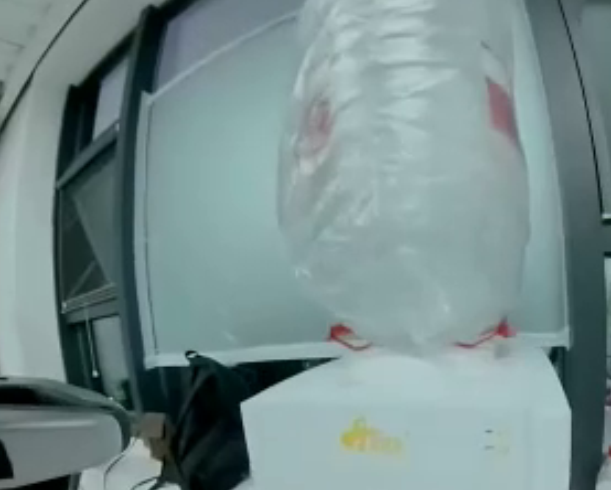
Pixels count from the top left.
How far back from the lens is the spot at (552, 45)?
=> 0.687 m.
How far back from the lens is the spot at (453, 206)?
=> 0.247 m.
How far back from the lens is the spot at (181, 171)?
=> 1.558 m.
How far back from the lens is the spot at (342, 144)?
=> 0.302 m.
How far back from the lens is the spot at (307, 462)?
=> 0.274 m.
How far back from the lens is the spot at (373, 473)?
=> 0.233 m.
